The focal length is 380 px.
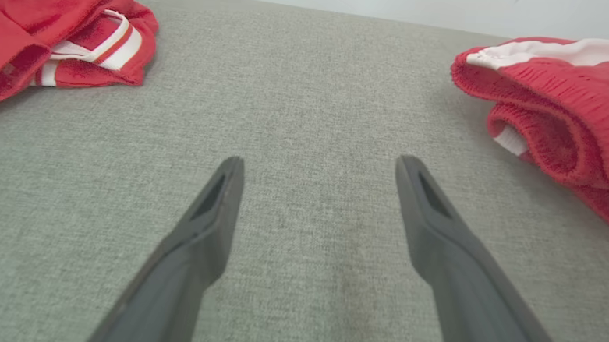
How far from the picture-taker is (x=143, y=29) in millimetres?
259

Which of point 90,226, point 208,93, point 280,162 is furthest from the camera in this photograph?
point 208,93

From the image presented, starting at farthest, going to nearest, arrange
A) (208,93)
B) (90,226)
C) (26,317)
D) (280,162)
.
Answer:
(208,93), (280,162), (90,226), (26,317)

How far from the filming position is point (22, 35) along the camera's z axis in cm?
21.1

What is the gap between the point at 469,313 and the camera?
0.211ft

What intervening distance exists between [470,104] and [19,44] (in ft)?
0.898

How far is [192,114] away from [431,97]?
15.4 cm

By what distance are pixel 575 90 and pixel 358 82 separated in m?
0.128

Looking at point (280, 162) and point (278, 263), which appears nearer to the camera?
point (278, 263)

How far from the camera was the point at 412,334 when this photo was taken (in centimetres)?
14.3

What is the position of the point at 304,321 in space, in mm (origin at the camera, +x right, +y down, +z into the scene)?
(0, 57, 144)

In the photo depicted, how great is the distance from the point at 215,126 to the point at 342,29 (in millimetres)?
173

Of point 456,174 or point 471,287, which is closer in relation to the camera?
point 471,287

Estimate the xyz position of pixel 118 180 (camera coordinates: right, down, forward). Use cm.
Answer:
(-8.8, 0.4, 18.1)

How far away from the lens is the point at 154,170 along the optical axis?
18.6 cm

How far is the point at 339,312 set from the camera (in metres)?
0.147

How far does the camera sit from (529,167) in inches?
8.22

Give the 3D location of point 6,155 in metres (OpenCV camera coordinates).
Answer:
(-0.148, -0.008, 0.187)

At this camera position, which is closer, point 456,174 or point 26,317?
point 26,317

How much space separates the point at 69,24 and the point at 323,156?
181 millimetres

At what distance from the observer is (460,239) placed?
76 mm

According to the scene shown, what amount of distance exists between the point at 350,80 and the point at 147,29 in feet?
0.476

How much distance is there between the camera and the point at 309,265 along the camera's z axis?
0.518 ft
